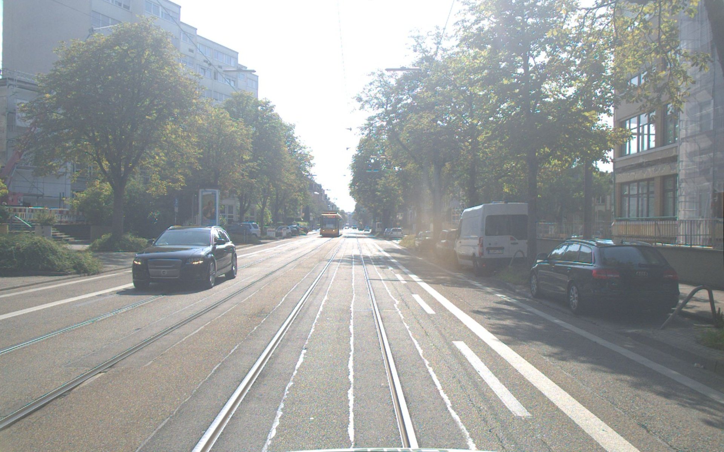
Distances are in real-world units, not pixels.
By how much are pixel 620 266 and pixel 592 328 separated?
5.15 feet

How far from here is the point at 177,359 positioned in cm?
671

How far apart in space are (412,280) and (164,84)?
706 inches

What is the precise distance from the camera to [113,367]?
6361 millimetres

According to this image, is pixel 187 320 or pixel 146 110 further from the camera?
pixel 146 110

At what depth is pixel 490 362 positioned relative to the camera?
23.0 feet

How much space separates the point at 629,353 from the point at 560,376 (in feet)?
6.73

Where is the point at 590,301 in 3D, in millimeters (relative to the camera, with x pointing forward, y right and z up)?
(11488, 4200, -1415)

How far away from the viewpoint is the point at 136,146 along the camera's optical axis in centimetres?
2836

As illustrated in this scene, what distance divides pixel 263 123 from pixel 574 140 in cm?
4571

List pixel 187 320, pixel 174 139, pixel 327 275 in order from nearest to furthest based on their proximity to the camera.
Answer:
pixel 187 320
pixel 327 275
pixel 174 139

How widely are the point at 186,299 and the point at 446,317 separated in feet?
17.7

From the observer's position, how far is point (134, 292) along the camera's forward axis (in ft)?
44.9

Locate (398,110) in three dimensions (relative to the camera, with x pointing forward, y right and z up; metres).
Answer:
(39.28, 1.96, 6.88)

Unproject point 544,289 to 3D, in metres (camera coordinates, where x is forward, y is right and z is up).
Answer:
(14.31, 4.14, -1.50)

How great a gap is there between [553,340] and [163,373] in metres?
5.30

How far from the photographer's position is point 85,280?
16630 mm

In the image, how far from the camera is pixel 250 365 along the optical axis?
6.63 metres

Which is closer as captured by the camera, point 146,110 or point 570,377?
point 570,377

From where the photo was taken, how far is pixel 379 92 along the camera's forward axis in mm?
38801

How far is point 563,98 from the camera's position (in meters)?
16.8

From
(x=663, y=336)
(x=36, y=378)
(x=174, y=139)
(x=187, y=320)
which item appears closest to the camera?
(x=36, y=378)

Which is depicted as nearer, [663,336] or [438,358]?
[438,358]
